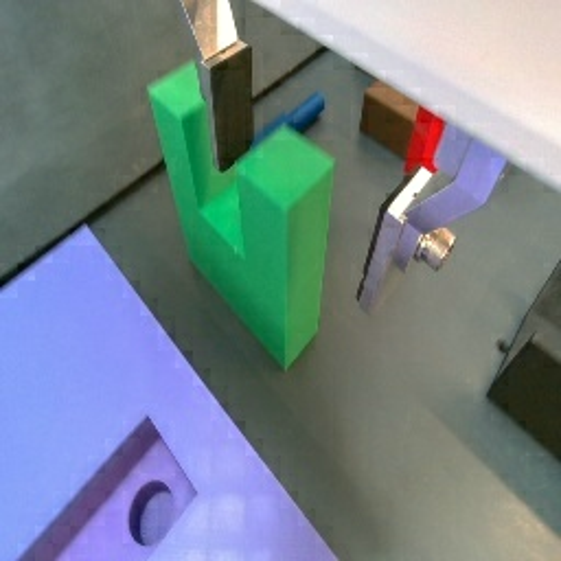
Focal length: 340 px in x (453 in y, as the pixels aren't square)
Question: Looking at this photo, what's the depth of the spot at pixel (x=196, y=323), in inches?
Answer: 9.0 in or so.

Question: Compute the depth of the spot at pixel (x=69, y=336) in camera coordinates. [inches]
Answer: Depth: 6.3 in.

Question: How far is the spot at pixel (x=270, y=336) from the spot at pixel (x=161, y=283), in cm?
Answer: My estimate is 9.2 cm.

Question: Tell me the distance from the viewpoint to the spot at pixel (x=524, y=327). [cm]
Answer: I'd estimate 21.1 cm.

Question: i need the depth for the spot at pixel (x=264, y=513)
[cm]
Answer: Roughly 12.4 cm.

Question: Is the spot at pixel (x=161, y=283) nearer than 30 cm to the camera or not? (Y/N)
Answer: Y.

